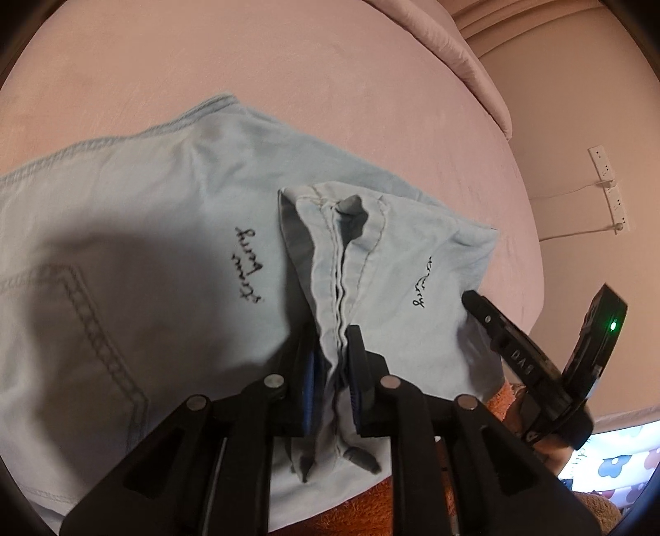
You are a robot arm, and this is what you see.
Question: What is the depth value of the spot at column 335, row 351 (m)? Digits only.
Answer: 0.102

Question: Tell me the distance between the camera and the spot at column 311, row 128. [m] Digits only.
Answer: 0.137

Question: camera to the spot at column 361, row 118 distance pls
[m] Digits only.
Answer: 0.170

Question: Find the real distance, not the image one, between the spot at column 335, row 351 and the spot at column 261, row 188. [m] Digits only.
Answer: 0.077

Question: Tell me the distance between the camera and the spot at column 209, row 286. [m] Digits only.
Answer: 0.087

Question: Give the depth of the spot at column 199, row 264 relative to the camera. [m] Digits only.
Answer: 0.085

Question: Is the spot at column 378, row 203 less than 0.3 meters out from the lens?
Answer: Yes.

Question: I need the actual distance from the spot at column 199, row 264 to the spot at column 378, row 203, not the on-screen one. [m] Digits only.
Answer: 0.091

